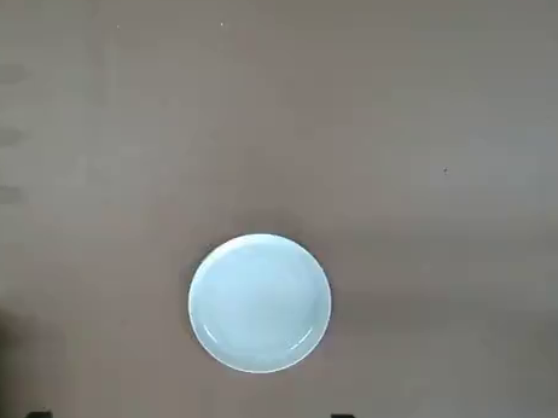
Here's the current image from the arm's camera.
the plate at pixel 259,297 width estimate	7.2 in.
